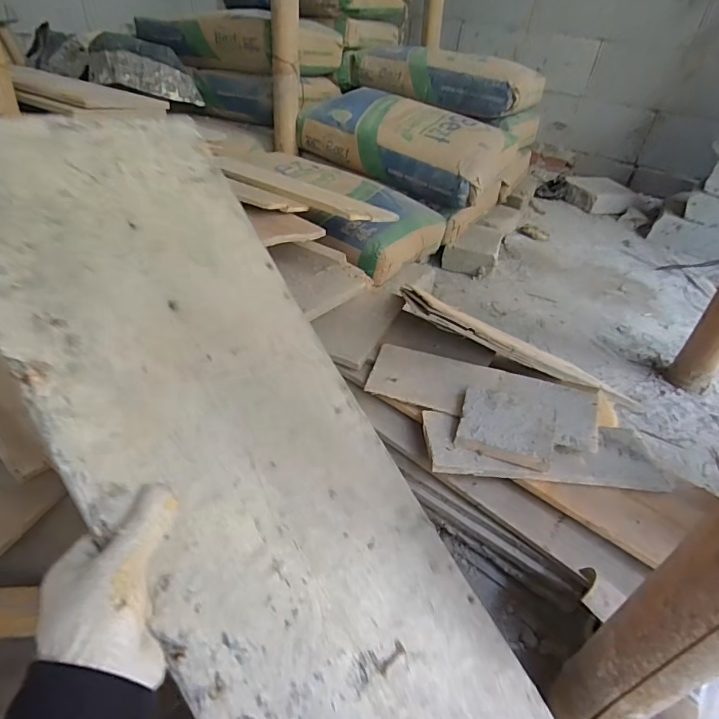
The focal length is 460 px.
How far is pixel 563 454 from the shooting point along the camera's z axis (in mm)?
648

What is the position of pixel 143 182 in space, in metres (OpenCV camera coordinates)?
(-0.194, -0.160, 0.410)

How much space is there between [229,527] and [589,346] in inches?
39.91

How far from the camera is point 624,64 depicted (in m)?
1.778

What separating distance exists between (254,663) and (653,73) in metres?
2.298

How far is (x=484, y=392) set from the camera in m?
0.679

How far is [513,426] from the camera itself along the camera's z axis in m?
0.645

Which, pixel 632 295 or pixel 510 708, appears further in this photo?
pixel 632 295

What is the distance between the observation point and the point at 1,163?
346 mm

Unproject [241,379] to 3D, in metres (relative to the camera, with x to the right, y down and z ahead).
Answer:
(-0.101, 0.017, 0.390)

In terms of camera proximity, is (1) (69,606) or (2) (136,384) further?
(2) (136,384)

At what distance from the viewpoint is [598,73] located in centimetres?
183.4

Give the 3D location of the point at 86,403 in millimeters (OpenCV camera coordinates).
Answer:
(-192, 31, 320)

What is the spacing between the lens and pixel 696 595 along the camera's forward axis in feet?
1.035

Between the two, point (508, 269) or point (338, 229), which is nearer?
point (338, 229)

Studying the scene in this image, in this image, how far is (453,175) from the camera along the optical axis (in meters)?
1.140

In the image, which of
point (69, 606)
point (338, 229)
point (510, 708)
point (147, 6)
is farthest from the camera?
point (147, 6)

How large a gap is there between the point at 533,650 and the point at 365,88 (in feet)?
5.132

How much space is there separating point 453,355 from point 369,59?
1174 millimetres

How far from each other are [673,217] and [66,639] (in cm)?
186.6

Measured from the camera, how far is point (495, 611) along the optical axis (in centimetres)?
60.5

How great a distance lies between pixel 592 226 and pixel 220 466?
1.692 metres

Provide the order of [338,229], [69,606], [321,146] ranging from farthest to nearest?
[321,146] > [338,229] > [69,606]
